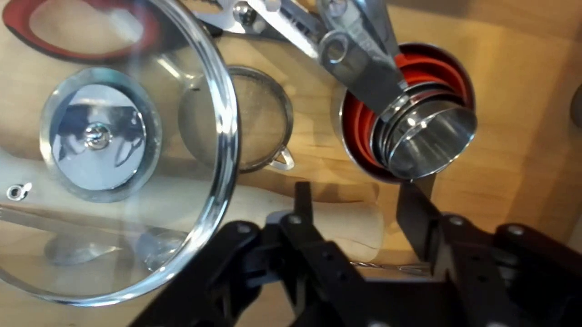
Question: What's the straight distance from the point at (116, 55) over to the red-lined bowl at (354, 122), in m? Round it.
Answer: About 0.15 meters

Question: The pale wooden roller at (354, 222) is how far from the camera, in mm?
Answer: About 232 millimeters

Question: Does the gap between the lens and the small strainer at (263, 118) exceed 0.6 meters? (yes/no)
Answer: No

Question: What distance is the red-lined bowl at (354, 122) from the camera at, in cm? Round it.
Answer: About 20 centimeters

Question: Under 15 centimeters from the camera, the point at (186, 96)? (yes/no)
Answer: No

